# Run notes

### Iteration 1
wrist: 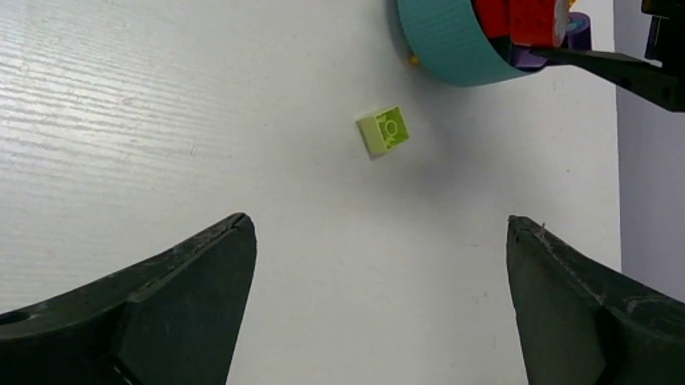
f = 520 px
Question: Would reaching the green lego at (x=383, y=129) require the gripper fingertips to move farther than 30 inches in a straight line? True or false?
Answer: false

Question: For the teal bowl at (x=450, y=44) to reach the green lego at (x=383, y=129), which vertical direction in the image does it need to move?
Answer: down


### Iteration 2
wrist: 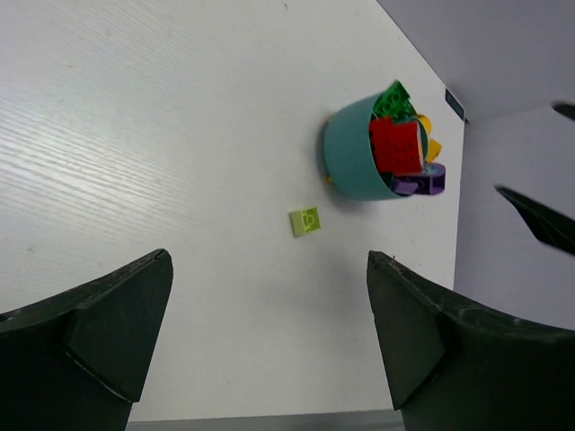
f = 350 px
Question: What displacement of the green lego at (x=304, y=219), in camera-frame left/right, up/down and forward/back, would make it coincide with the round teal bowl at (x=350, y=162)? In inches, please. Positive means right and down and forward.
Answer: 2.4, -3.0, 0.0

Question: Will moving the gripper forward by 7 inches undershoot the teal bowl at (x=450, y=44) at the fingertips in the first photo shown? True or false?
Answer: true

